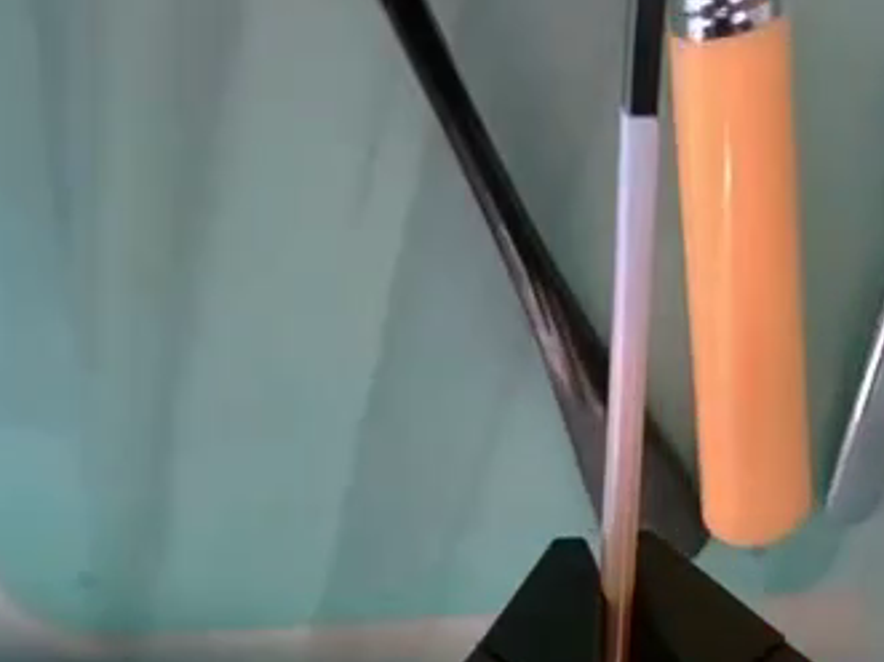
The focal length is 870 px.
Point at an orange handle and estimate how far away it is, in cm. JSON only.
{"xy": [735, 142], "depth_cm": 10.2}
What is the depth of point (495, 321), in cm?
13.2
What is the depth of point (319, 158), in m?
0.11
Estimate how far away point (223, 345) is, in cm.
13.2
